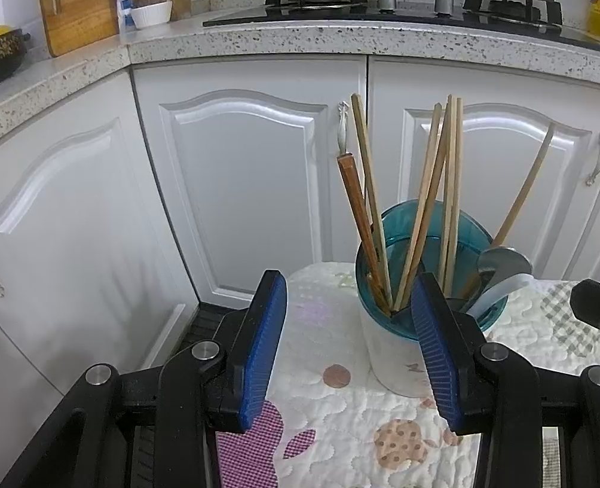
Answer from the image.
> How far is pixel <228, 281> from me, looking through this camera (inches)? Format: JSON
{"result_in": 37}
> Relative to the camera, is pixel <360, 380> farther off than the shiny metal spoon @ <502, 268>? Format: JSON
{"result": true}
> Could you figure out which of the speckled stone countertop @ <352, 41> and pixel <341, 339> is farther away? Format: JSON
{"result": "speckled stone countertop @ <352, 41>"}
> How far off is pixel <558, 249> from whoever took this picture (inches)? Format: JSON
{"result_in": 24}
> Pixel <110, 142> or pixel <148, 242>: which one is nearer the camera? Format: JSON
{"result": "pixel <110, 142>"}
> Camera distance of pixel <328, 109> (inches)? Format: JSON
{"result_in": 22}
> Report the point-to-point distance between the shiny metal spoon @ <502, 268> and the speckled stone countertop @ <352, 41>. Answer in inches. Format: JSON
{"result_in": 15}
